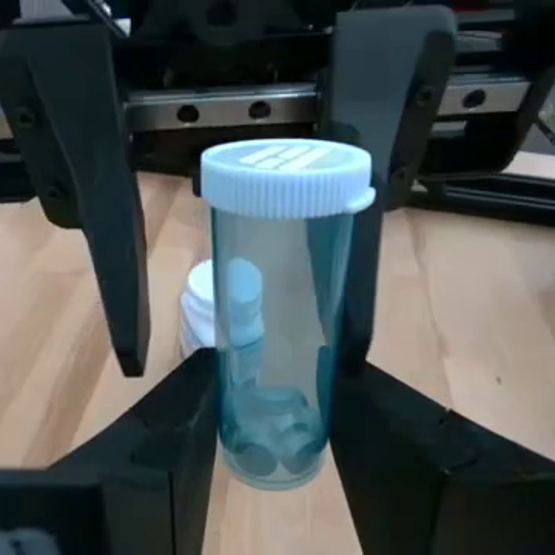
Q1. Is the pale blue medicine bottle positioned less than 0.09 metres from the arm's fingertips? Return a boolean.
A1. true

